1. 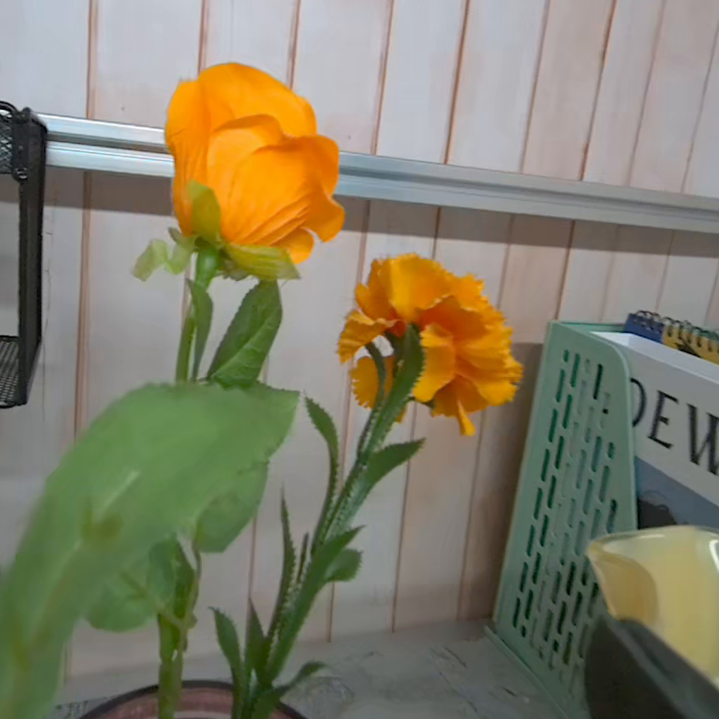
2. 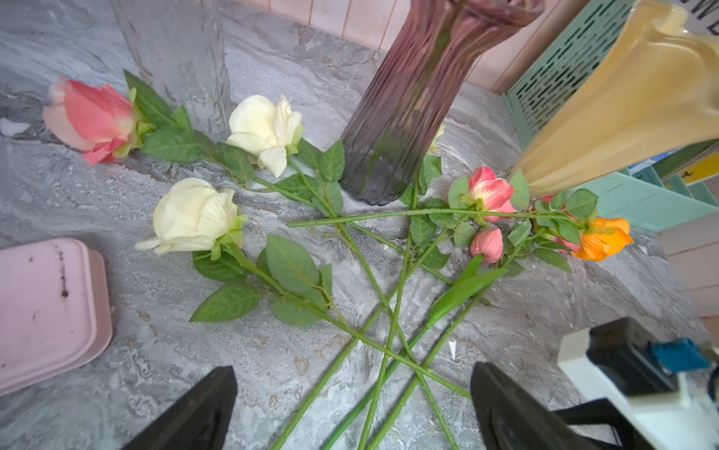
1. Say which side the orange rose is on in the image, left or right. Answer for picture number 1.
Left.
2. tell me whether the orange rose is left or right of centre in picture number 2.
Right.
